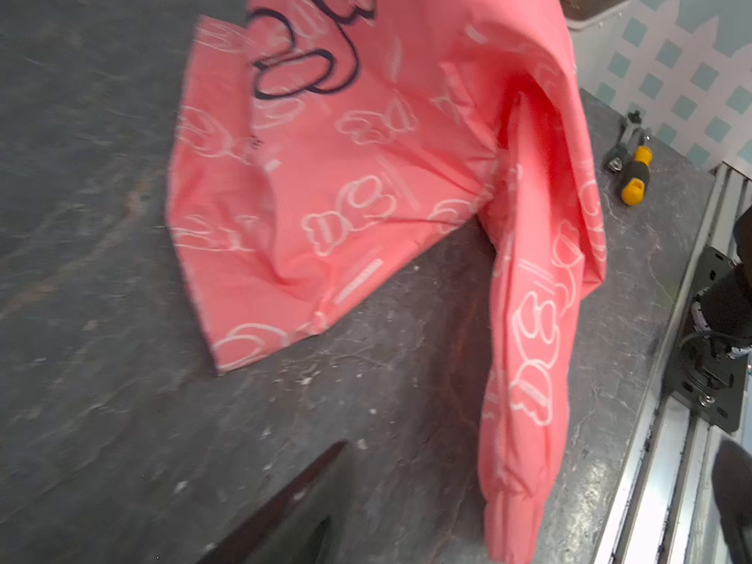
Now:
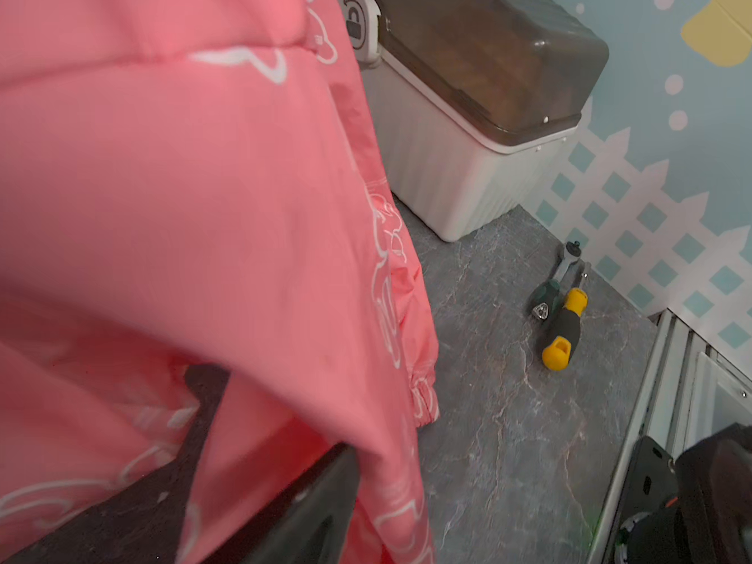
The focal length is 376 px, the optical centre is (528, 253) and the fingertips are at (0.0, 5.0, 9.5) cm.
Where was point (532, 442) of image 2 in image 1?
[623, 250]
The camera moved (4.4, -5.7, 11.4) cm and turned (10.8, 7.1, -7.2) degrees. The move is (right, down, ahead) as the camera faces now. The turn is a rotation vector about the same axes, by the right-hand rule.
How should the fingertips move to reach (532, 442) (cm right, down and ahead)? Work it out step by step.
Match in image 1: (623, 250)
Lens distortion: small, but non-square pixels can throw off triangulation
Estimated depth ≈ 30.3 cm
Right of the camera ≈ 0.4 cm
Down from the camera ≈ 14.3 cm
From the fingertips = (right, down, depth) − fingertips = (0.4, 14.3, 30.3) − (0.0, 5.0, 9.5) = (0.4, 9.3, 20.8) cm
Between the fingers? no
